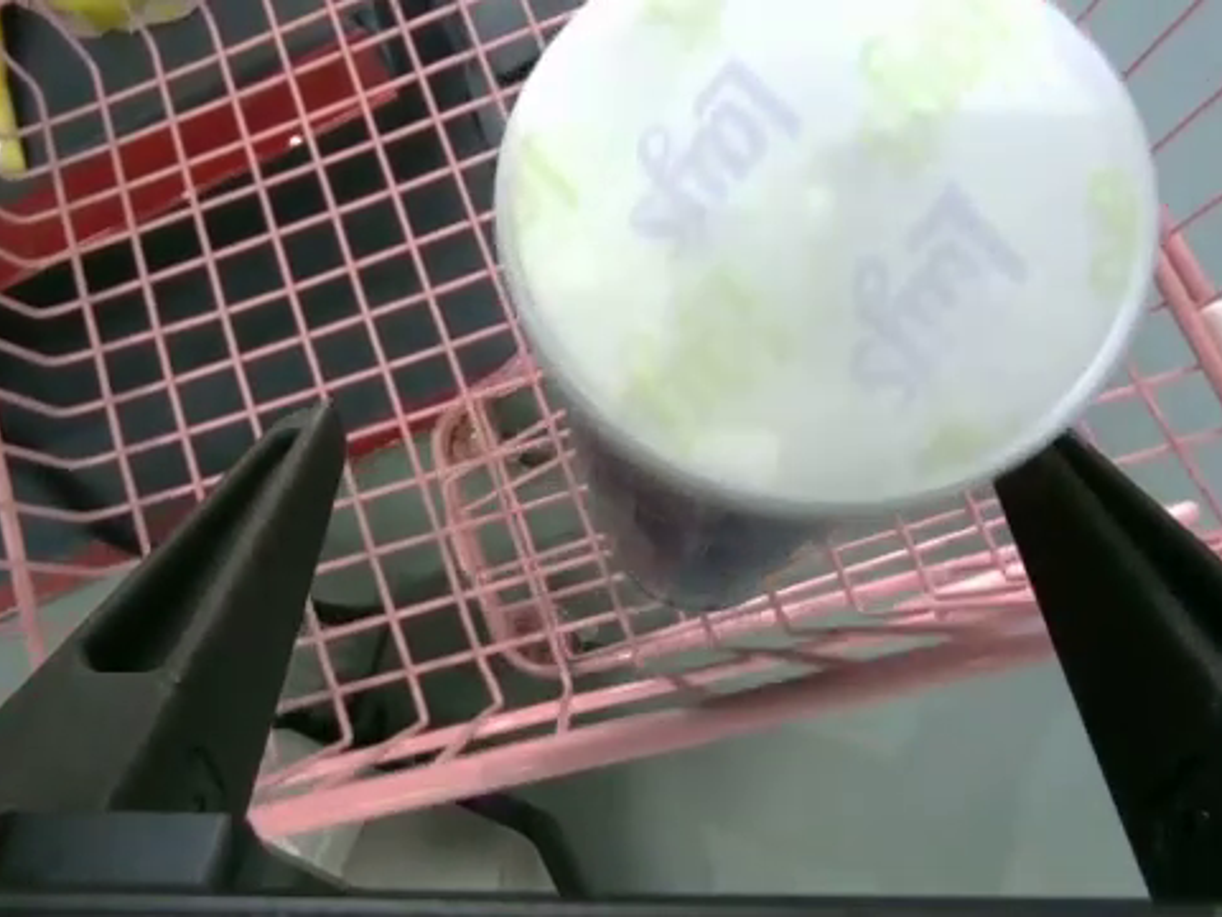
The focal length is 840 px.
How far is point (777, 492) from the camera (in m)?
0.082
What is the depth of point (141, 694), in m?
0.075
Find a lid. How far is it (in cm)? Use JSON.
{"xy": [828, 212], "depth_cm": 8.6}
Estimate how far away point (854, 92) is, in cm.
8.8
